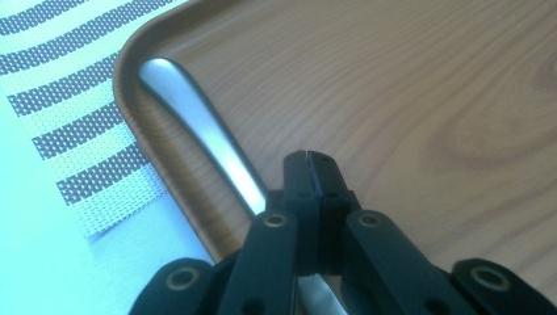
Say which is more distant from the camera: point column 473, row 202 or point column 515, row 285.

point column 473, row 202

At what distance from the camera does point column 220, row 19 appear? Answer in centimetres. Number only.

13

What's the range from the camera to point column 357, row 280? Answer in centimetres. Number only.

7

